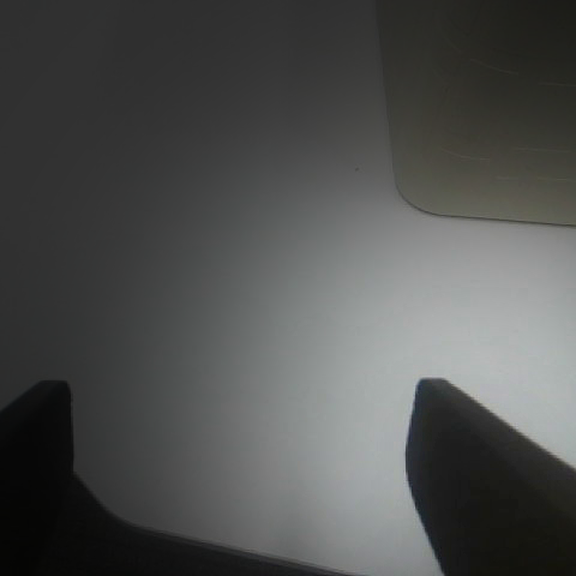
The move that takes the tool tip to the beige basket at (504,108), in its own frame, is 15 cm to the right, 4 cm up and 23 cm forward.
